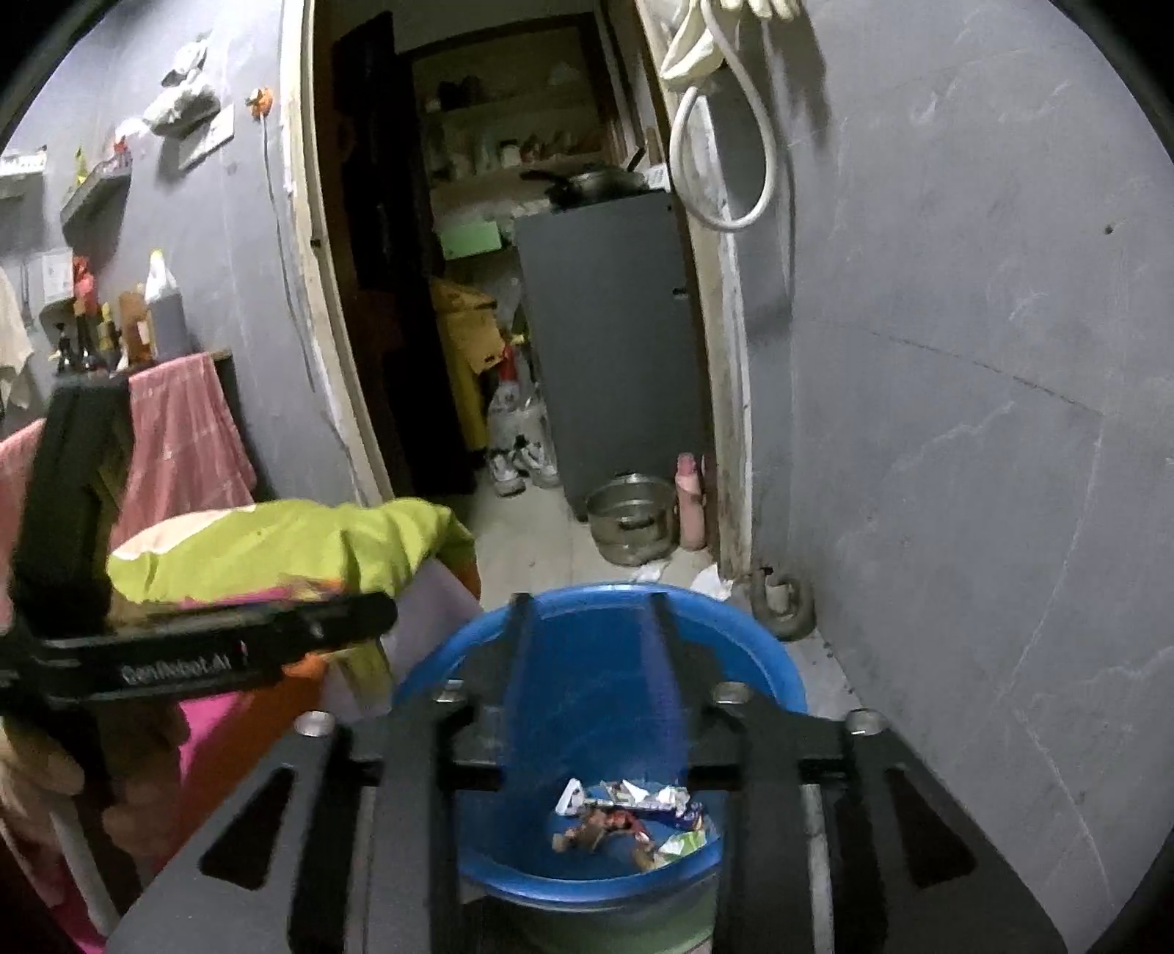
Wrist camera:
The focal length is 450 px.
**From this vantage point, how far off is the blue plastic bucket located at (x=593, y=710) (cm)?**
40.7 cm

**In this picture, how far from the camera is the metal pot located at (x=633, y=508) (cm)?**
109.9 cm

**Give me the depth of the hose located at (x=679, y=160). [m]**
0.494 m

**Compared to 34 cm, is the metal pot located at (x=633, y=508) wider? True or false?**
False

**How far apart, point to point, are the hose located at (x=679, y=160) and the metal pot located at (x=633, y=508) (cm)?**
78.7 cm

